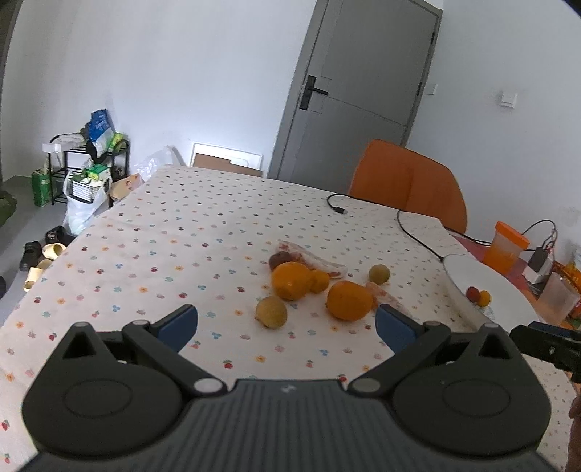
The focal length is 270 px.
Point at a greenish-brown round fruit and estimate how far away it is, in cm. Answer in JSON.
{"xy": [271, 311], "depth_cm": 21.7}
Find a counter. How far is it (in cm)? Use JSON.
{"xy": [153, 232], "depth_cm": 29.4}
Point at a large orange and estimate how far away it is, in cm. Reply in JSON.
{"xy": [291, 280], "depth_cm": 24.8}
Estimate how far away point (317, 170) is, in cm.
177.3
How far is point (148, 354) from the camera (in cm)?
6.9
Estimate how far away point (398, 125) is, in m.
1.660
